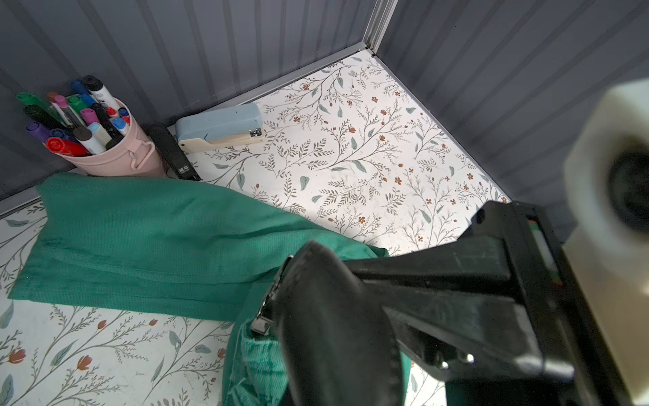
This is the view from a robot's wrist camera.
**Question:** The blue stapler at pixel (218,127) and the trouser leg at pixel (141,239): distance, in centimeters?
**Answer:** ~20.3 centimeters.

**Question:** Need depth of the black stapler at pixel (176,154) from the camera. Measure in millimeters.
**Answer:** ~373 millimeters.

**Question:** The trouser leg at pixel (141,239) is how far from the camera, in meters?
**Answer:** ~0.341 meters.

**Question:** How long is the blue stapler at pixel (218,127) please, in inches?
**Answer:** ~5.7 inches.

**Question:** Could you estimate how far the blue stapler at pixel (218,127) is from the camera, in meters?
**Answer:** ~0.395 meters.

